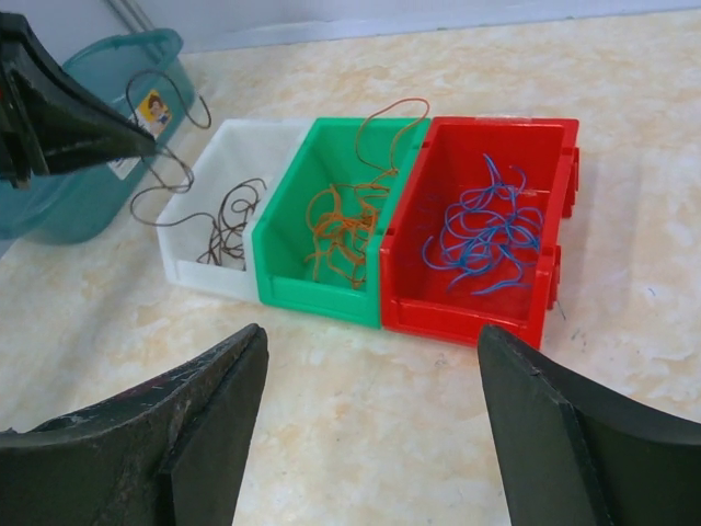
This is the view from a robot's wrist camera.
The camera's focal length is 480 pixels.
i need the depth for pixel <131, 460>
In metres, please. 0.07
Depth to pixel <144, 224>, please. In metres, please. 0.61
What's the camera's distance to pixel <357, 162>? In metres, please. 0.46
